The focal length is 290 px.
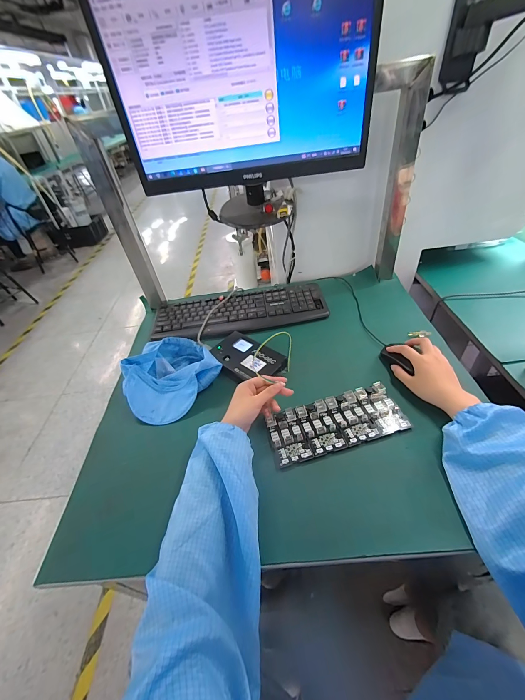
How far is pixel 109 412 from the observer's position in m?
0.559

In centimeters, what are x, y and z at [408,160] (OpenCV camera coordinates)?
(30.4, -39.4, 60.0)

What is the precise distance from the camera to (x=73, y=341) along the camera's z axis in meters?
1.925

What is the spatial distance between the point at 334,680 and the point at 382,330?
37.51 inches

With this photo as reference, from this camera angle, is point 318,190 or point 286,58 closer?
point 286,58

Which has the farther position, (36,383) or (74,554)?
(36,383)

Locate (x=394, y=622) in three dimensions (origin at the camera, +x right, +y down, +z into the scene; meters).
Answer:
(0.367, 0.756, 0.803)

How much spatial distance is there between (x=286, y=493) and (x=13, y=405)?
1760 mm

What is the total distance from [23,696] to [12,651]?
0.128m

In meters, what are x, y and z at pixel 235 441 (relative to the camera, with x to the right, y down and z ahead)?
(-0.038, 0.132, 0.415)

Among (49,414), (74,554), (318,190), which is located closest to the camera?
(74,554)

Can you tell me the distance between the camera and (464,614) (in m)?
0.543

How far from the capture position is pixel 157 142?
518 millimetres

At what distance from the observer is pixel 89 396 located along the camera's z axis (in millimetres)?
1597

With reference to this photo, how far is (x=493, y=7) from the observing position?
0.466 metres

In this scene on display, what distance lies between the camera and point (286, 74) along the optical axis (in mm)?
465

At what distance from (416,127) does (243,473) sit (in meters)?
0.701

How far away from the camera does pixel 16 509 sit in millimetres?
1161

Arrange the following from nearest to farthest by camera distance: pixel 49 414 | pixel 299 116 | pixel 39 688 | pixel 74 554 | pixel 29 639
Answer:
pixel 74 554 → pixel 299 116 → pixel 39 688 → pixel 29 639 → pixel 49 414

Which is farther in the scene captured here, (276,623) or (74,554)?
(276,623)

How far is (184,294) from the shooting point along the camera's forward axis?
2192 mm

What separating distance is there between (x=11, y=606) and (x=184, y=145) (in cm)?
143.1

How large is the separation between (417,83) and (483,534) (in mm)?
711
